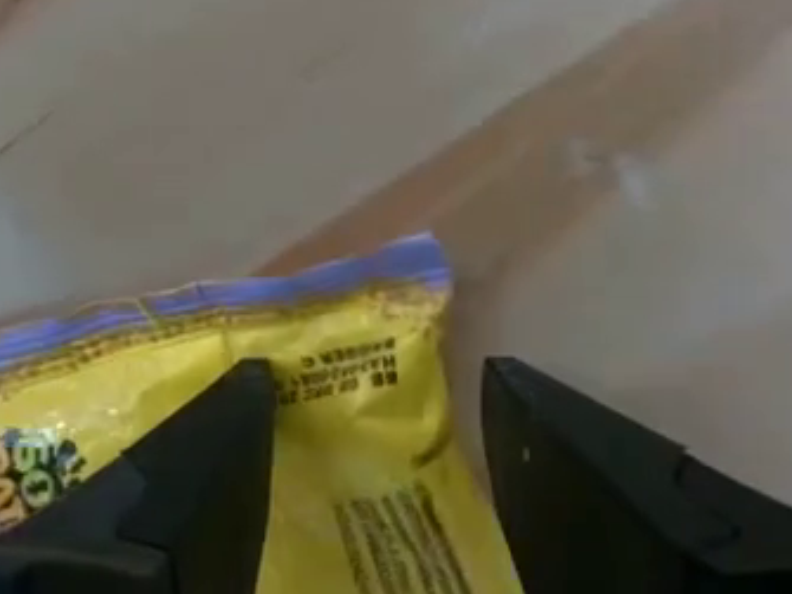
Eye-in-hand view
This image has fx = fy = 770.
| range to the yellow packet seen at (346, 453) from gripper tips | 0.011 metres. |
